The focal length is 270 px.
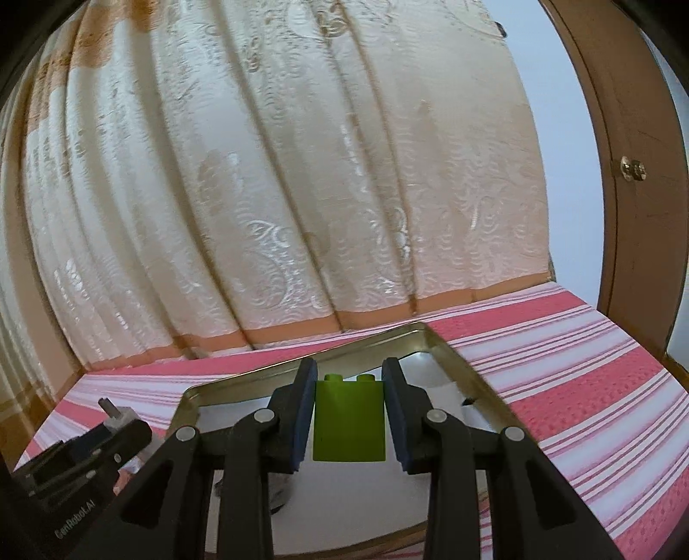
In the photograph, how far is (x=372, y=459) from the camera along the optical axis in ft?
0.301

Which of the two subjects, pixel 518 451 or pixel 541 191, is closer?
pixel 518 451

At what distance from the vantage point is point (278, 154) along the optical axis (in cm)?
31.1

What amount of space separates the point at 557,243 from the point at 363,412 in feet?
1.702

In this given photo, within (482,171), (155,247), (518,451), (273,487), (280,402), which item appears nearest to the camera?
(518,451)

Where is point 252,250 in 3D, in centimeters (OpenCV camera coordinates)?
(-13.0, -6.3, 34.3)

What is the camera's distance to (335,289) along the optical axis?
383mm

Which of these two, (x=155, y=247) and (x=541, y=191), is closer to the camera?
(x=541, y=191)

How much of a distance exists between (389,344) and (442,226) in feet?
0.539

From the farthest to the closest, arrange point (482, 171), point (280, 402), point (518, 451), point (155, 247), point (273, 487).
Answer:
point (155, 247)
point (482, 171)
point (273, 487)
point (280, 402)
point (518, 451)

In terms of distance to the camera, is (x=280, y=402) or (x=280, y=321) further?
(x=280, y=321)

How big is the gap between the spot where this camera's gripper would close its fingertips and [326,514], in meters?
0.128

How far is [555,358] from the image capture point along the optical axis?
8.81 inches

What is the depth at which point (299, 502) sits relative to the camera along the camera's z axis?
0.161 meters

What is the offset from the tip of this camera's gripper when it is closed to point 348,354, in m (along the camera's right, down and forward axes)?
(0.000, 0.027, 0.158)

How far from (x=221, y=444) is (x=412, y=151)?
1.031 feet

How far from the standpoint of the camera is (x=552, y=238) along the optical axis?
376 mm

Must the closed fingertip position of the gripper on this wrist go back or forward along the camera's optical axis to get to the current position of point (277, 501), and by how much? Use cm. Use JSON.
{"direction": "forward", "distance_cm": 2.5}

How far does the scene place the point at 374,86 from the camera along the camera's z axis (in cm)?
24.6

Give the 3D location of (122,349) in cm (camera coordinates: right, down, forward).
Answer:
(-50.2, 11.7, 42.4)

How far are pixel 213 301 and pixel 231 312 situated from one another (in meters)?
0.034

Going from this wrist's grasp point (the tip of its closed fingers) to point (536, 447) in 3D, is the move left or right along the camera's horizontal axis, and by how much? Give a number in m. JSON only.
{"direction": "right", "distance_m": 0.056}

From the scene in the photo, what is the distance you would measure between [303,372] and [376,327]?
29.3 cm

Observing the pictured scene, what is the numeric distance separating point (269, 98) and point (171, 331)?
0.434 m

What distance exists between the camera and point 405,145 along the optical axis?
262 millimetres

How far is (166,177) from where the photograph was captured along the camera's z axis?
293 mm

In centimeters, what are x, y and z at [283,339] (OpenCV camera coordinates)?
(-10.2, 6.8, 41.2)
